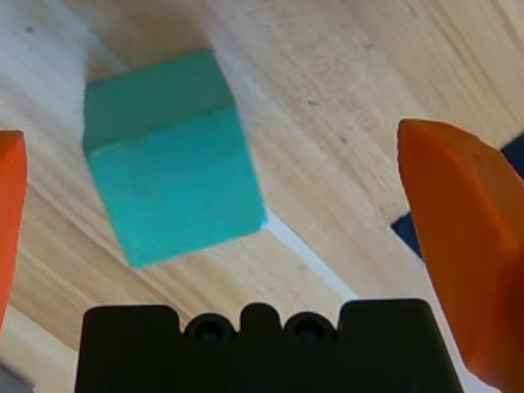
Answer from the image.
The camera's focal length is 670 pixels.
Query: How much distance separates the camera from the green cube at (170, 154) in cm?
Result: Around 16.9 cm.
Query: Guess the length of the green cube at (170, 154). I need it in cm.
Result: Around 5.6 cm.
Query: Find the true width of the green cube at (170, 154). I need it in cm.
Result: Around 4.0 cm.
